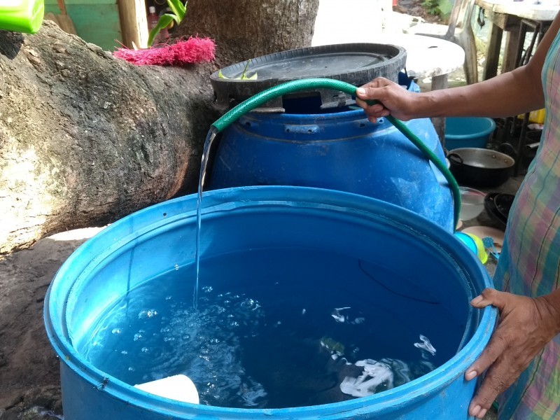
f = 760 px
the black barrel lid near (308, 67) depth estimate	1.94 m
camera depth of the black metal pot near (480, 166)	3.06 m
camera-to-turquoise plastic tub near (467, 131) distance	3.67 m
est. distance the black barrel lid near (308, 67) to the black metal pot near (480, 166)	1.36 m
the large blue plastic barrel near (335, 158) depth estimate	1.73 m
